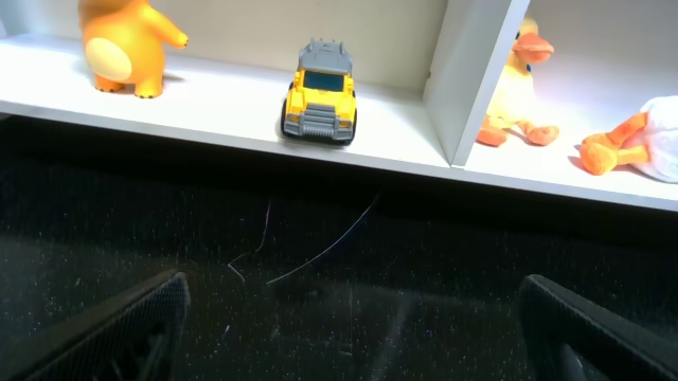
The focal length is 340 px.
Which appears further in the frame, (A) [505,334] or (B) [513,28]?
(A) [505,334]

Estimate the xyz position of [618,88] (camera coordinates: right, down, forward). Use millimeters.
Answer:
(336, -121, 398)

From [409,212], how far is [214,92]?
25.1 centimetres

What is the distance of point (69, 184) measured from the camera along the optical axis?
0.352 meters

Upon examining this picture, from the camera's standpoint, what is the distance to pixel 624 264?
37.0cm

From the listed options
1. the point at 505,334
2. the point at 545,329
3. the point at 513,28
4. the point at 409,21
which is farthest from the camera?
the point at 409,21

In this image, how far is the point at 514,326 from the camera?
11.10 inches

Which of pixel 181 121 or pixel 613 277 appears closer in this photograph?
pixel 181 121

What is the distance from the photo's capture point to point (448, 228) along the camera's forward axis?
1.250 feet

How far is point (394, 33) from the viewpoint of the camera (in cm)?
41.4

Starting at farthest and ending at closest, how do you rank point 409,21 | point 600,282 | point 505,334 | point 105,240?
point 409,21 → point 600,282 → point 105,240 → point 505,334

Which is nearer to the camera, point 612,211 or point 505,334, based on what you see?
point 505,334

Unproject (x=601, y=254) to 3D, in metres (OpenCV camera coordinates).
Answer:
(0.300, 0.070, 0.378)

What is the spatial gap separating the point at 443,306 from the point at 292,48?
345mm

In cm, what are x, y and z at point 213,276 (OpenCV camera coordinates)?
(-9.7, 7.1, 28.3)

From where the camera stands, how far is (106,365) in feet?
0.224

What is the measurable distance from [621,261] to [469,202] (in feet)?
0.551

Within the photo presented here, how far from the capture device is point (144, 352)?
0.085 m

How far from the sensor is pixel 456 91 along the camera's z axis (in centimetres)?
31.0

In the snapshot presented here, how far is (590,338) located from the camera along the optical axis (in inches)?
2.72

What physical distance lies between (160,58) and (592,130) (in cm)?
48.5

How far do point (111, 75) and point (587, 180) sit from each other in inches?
17.34
